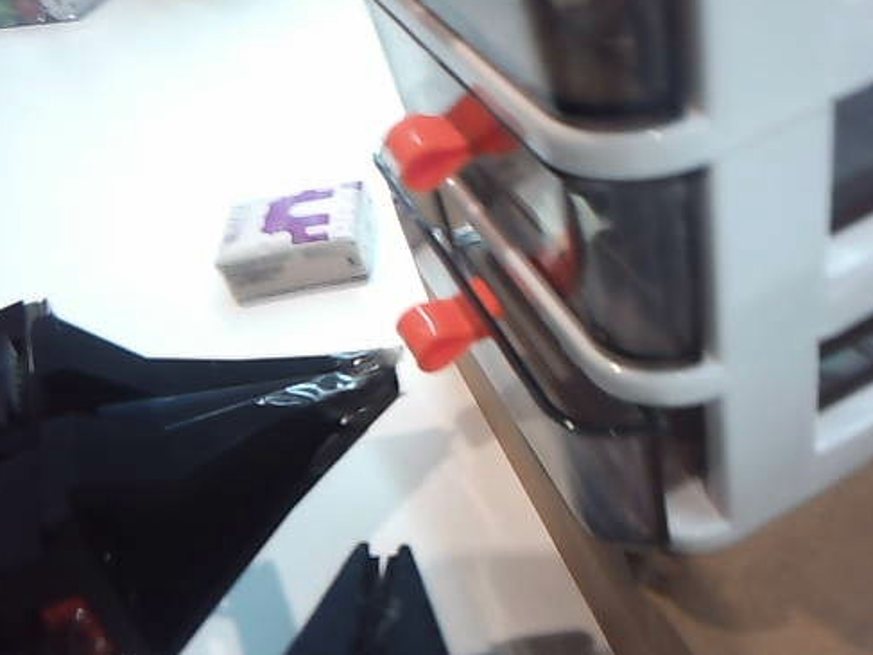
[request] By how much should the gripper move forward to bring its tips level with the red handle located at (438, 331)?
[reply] around 10.2 cm
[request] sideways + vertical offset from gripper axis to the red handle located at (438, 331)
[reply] 0.1 cm right; 3.9 cm down
